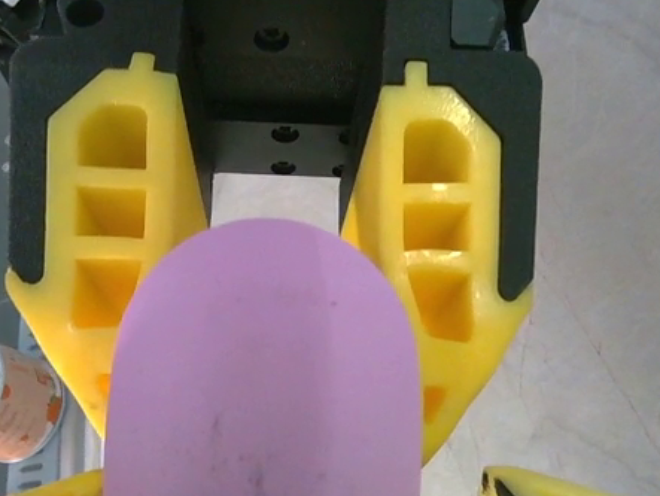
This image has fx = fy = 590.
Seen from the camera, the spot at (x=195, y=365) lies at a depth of 7.2cm.
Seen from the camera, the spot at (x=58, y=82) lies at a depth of 8.7cm.
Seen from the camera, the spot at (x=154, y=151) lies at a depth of 8.9cm.
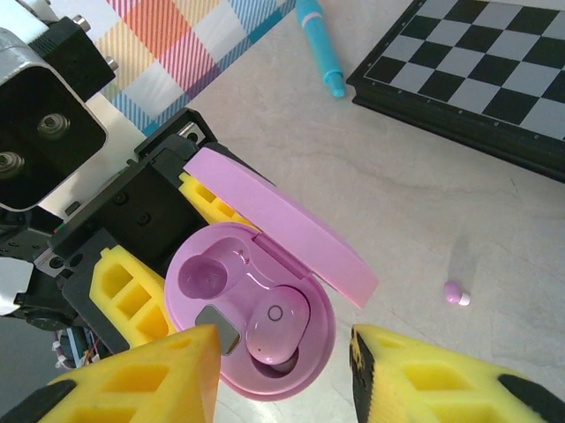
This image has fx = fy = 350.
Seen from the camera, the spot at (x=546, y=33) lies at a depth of 39.0cm.
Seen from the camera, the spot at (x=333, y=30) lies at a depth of 59.6cm.
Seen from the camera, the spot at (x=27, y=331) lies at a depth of 57.3cm.
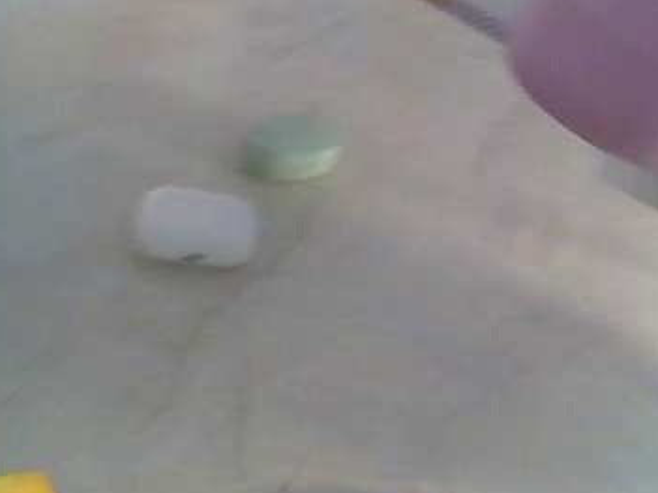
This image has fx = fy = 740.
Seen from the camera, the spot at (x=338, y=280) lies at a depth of 39.6cm.
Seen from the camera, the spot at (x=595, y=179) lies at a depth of 53.1cm.
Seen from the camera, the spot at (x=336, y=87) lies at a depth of 54.4cm.
